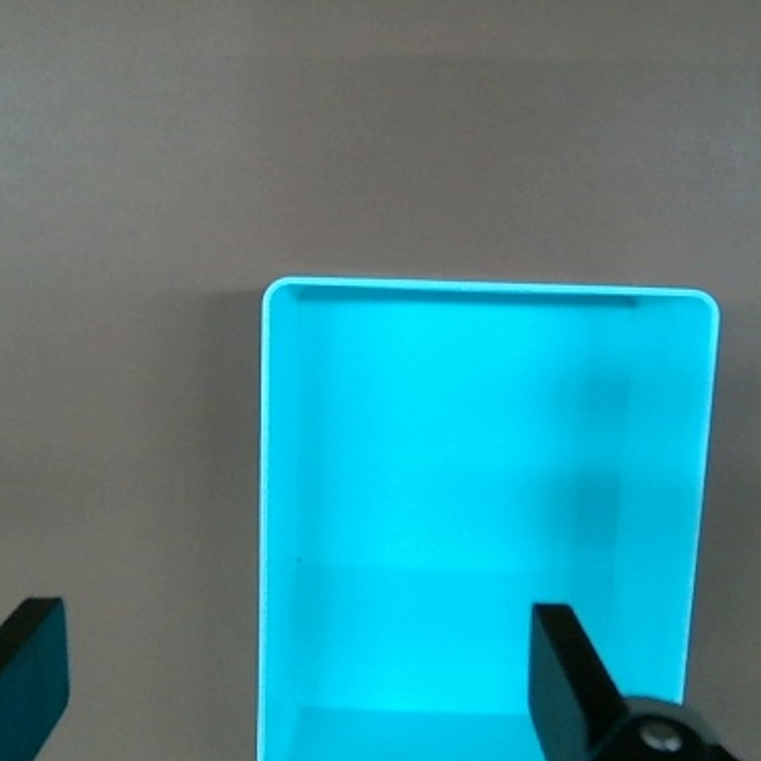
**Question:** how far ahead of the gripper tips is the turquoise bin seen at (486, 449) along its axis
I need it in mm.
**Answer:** 356 mm

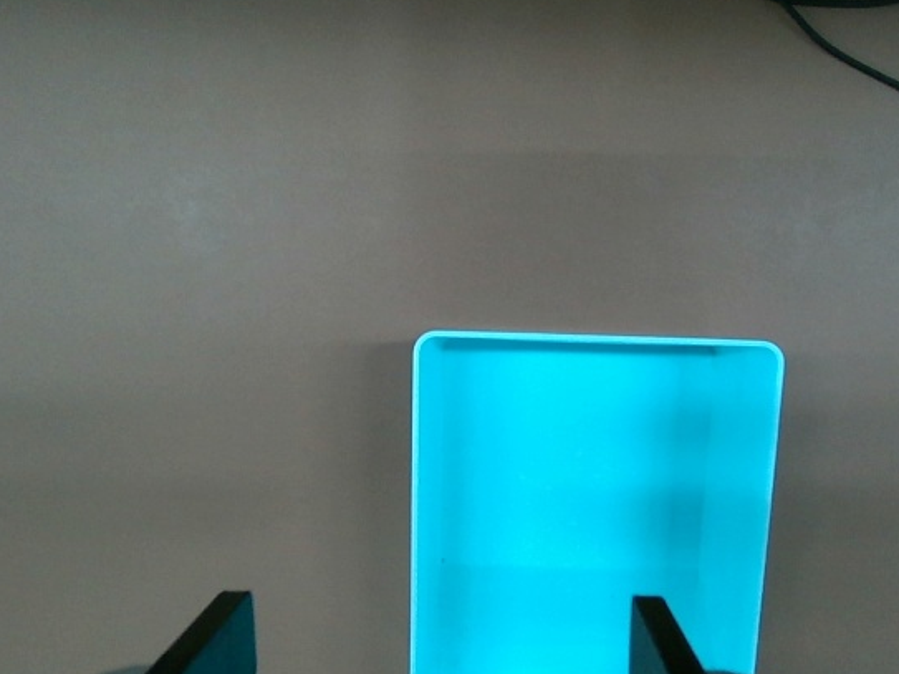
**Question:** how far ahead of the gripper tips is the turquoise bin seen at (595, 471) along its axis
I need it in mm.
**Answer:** 356 mm

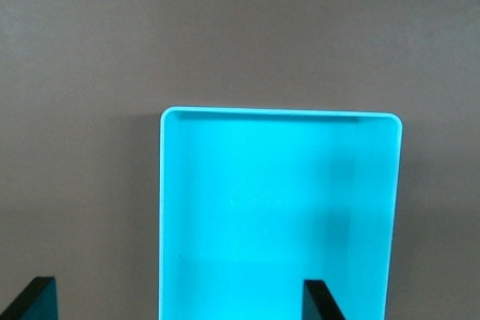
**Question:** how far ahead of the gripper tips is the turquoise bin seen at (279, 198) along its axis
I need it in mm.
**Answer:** 357 mm

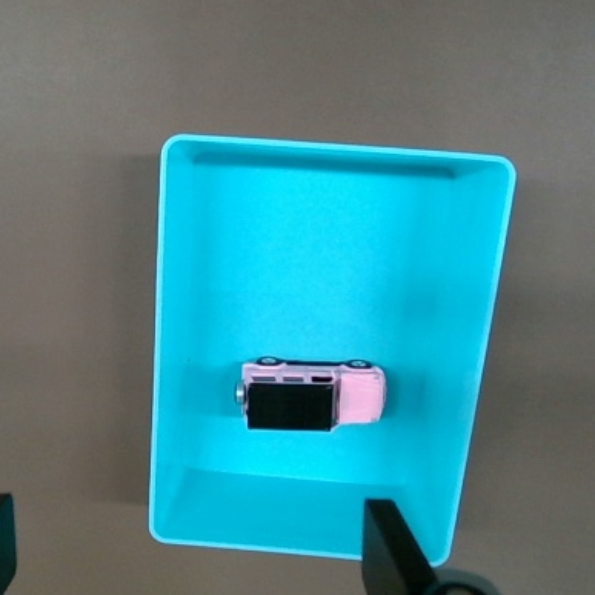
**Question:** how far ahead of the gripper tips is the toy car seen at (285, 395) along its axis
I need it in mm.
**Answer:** 325 mm

